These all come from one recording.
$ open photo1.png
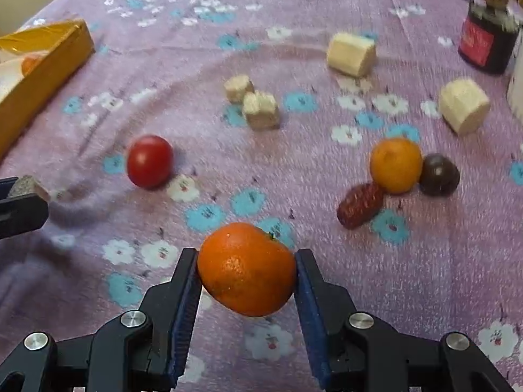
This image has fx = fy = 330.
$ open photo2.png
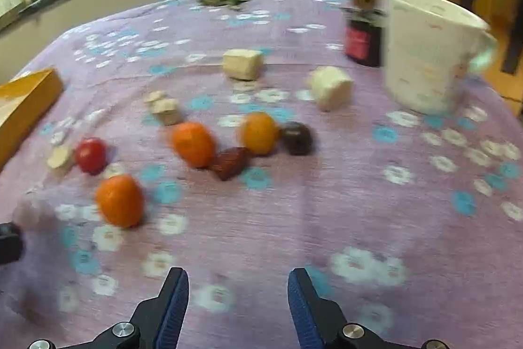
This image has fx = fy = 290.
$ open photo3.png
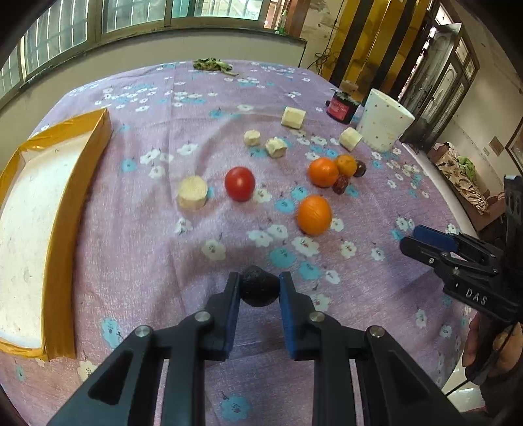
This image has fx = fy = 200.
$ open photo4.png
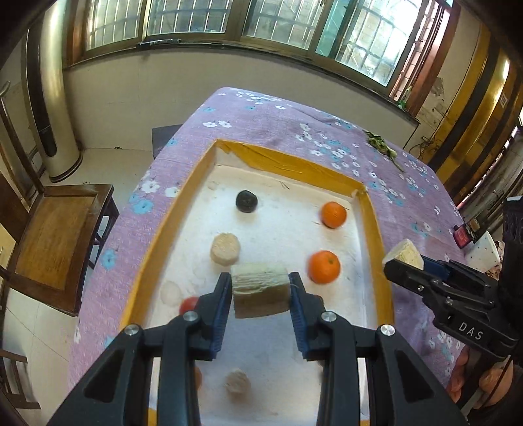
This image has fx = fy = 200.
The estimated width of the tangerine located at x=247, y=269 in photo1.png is 0.034 m.
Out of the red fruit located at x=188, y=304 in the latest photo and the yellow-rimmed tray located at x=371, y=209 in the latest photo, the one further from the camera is the yellow-rimmed tray.
